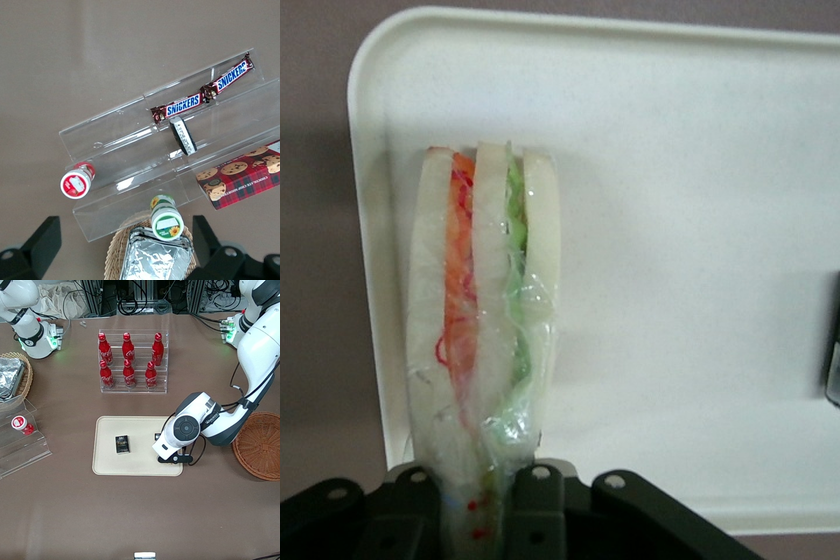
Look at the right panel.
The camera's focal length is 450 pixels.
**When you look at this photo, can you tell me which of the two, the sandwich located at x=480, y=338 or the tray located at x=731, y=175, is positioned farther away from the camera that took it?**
tray

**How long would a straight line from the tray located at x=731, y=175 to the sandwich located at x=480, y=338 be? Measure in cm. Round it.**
15

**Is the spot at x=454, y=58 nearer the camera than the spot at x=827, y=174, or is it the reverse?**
spot at x=454, y=58

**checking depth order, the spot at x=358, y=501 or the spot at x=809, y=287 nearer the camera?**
spot at x=358, y=501

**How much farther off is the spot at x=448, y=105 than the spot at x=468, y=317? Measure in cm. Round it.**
6

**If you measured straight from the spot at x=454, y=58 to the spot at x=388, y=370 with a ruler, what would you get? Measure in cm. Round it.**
15

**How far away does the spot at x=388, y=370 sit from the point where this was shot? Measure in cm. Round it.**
22

